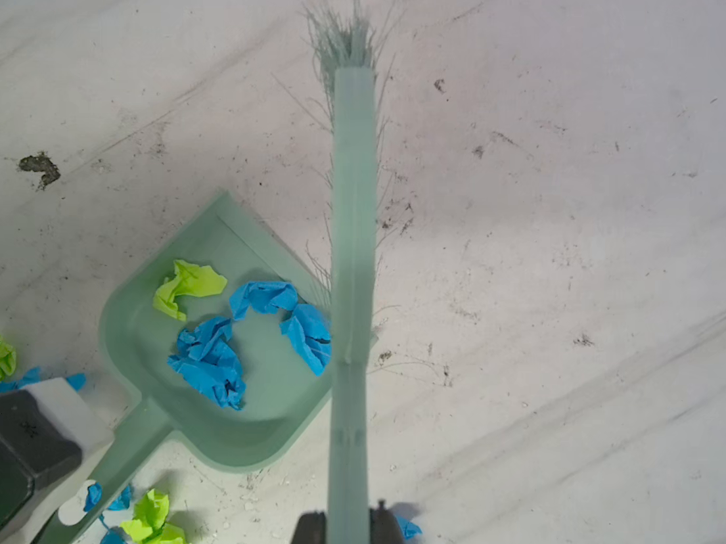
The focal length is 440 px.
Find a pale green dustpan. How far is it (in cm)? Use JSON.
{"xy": [234, 440], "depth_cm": 28.8}
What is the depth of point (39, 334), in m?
0.310
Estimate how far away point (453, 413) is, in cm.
30.0
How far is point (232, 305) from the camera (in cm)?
31.0
